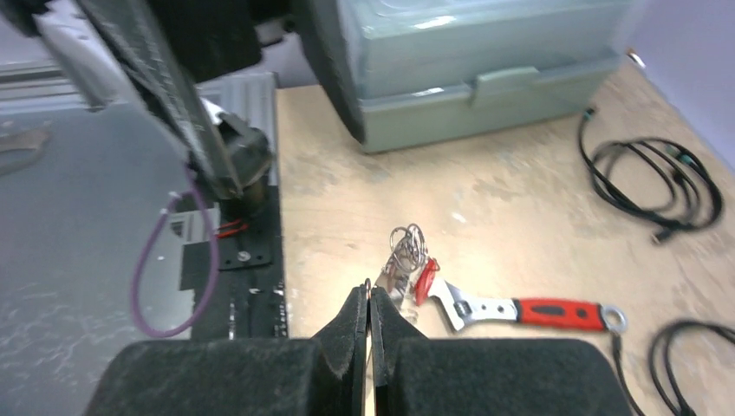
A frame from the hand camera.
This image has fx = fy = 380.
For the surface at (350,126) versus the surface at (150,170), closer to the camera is the surface at (350,126).
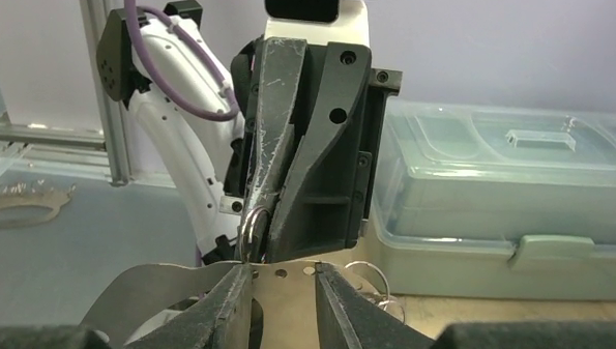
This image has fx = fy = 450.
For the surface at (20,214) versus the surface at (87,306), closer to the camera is the surface at (87,306).
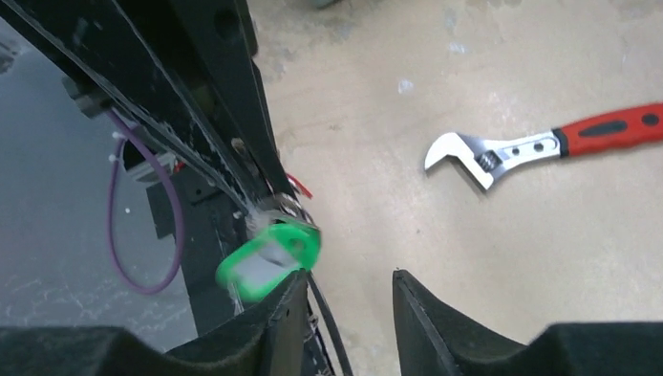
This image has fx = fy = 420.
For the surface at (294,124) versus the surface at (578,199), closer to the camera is the surface at (578,199).
